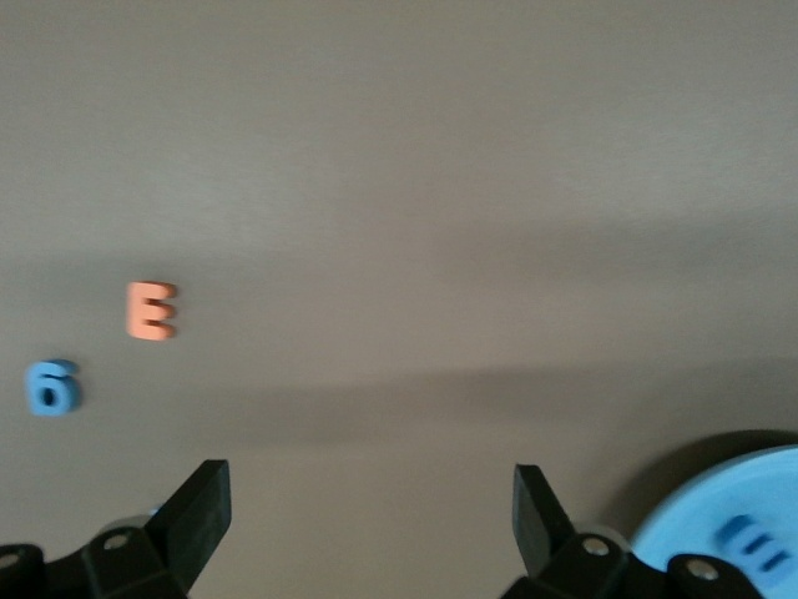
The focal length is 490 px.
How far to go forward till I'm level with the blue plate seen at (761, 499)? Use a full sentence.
The forward offset of the blue plate seen at (761, 499) from the gripper's fingertips along the gripper's axis is 92 millimeters.
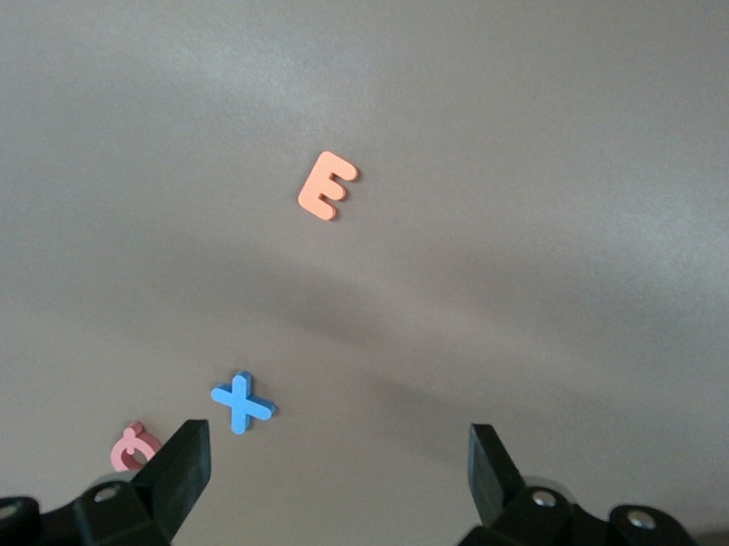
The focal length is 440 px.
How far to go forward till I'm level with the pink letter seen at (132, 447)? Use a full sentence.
The forward offset of the pink letter seen at (132, 447) from the gripper's fingertips along the gripper's axis is 107 millimeters.
